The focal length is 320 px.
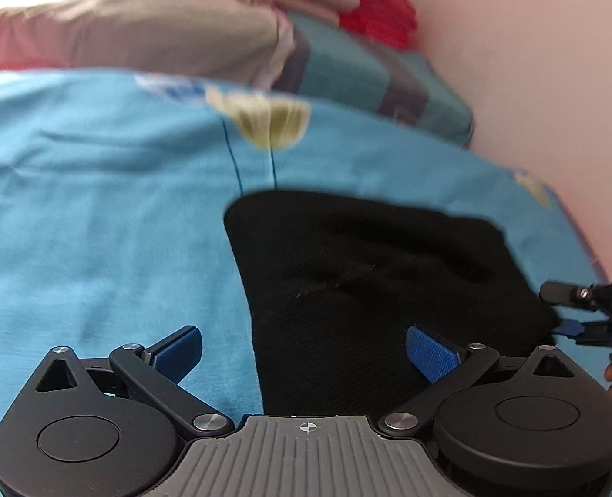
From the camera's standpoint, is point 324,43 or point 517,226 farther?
point 324,43

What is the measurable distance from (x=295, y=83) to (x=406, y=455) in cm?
81.6

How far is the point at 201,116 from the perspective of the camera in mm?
270

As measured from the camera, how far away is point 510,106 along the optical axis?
853mm

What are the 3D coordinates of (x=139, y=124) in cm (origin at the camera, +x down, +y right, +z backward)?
(-10.7, -14.3, -23.9)

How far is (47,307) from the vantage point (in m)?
0.144

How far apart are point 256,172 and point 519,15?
1.209 metres

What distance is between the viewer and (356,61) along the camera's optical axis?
76.3 centimetres

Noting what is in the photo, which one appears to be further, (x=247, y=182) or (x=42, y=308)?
(x=247, y=182)

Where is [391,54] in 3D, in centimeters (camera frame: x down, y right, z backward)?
(-71.1, 31.6, -101.1)

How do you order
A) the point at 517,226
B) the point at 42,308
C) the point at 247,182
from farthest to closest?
the point at 517,226, the point at 247,182, the point at 42,308

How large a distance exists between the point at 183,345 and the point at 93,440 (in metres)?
0.070

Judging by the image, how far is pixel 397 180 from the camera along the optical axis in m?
0.338

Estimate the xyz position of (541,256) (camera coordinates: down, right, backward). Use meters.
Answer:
(0.012, 0.352, -0.393)

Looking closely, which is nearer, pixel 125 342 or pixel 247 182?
pixel 125 342

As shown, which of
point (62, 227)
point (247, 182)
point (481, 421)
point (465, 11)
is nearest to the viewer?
point (481, 421)

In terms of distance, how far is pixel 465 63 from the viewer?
3.273 feet

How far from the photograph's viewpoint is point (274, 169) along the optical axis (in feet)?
0.909

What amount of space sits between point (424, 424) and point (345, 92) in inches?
33.69

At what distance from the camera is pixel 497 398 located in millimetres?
60

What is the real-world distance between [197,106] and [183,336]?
0.243 m

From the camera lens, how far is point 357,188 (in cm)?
30.2

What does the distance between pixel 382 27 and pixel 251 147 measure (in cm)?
117.6
